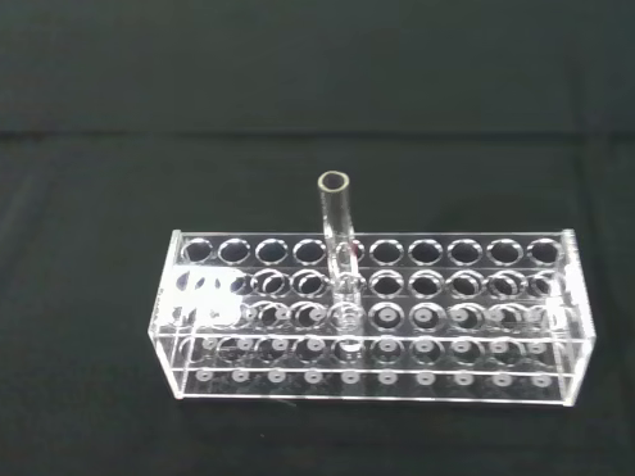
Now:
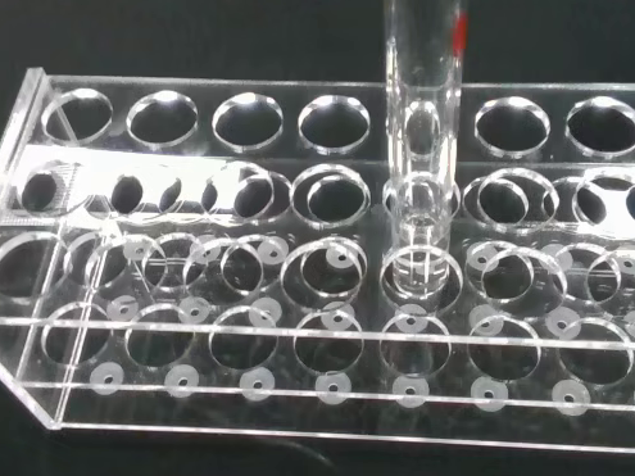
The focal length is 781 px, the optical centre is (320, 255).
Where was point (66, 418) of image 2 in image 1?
[185, 391]
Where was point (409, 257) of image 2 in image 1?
[341, 308]
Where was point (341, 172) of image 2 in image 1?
[313, 273]
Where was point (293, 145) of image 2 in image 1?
[291, 261]
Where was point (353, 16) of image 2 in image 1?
hidden
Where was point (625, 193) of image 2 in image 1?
[434, 279]
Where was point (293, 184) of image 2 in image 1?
[291, 278]
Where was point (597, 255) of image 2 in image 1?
[426, 308]
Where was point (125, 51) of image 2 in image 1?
[201, 210]
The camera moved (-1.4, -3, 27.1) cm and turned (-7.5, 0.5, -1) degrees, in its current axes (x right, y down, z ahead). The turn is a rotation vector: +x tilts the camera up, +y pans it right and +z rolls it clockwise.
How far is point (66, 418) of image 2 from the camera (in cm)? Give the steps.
In image 1: (185, 391)
Lens distortion: small
Without the rotation = (185, 391) rotated by (7.5, -0.5, 1) degrees = (178, 285)
Disparity in y = 285 - 418 = -133 px
Pixels from centre = 285 - 255 = 30 px
Depth = (focal length × move down - pixels from centre × move ahead) / disparity = (781 × (-3) - 30 × 27.1) / (-133) = (-2343 - 813) / (-133) = -3156 / (-133) = 23.7 cm
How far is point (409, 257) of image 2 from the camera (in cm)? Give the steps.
In image 1: (341, 308)
Lens distortion: small
Without the rotation = (341, 308) rotated by (7.5, -0.5, 1) degrees = (334, 206)
Disparity in x = 334 - 409 = -75 px
Pixels from centre = 334 - 320 = 14 px
Depth = (focal length × move right - pixels from centre × move ahead) / disparity = (781 × (-1.4) - 14 × 27.1) / (-75) = (-1093.4 - 379.4) / (-75) = -1472.8 / (-75) = 19.6 cm
